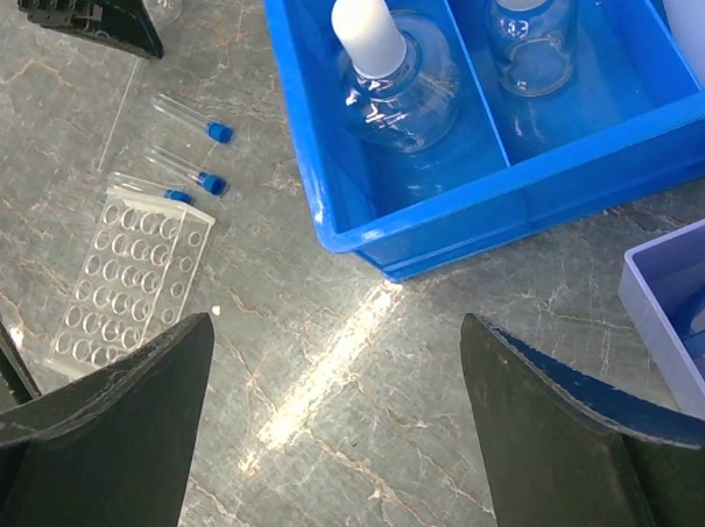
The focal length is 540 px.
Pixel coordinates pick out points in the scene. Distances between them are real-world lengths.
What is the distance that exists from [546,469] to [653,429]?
0.079ft

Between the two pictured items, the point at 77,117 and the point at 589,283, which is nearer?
the point at 589,283

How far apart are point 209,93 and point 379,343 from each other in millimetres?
244

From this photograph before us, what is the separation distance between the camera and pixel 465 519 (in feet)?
0.897

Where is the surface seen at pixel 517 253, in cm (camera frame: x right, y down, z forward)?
(9.1, -0.5, 29.7)

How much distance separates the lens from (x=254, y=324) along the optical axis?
0.347m

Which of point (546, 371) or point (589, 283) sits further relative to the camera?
point (589, 283)

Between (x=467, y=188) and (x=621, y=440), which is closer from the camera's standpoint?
(x=621, y=440)

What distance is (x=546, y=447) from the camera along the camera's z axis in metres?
0.091

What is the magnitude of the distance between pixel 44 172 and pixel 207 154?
179mm

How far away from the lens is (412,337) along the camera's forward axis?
30.7 centimetres

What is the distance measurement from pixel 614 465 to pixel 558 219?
232mm

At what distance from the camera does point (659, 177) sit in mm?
258

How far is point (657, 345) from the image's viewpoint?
0.233m

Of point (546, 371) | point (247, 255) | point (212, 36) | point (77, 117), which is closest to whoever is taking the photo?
point (546, 371)

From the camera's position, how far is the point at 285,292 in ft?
1.131

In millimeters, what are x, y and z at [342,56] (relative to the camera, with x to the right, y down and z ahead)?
(-5, -114, 292)

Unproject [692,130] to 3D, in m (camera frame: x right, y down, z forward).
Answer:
(0.137, -0.054, 0.215)

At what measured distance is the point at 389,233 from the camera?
235mm

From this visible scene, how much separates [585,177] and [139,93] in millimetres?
367

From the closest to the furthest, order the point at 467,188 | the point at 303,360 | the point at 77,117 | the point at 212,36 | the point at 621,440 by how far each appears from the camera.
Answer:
the point at 621,440
the point at 467,188
the point at 303,360
the point at 212,36
the point at 77,117

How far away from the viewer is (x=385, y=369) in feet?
1.011

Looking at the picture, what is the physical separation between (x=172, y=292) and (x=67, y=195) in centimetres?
16.6
